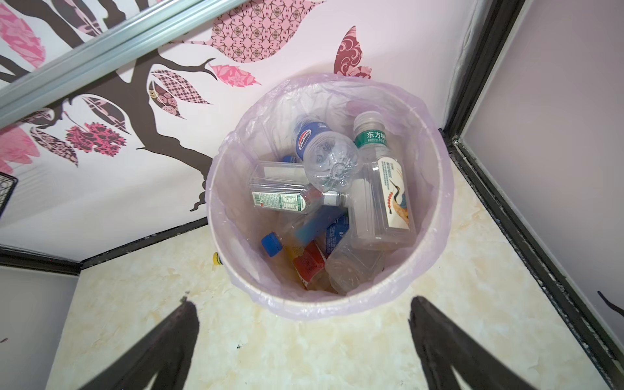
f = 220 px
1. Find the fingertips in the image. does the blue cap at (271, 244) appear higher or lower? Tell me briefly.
The blue cap at (271, 244) is higher in the image.
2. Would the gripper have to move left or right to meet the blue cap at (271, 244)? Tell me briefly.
I'm going with left.
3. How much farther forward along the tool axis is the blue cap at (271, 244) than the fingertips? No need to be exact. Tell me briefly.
That'd be 19 centimetres.
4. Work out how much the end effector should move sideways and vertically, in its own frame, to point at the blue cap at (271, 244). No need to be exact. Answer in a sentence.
It's 4 centimetres left and 13 centimetres down in the gripper's frame.
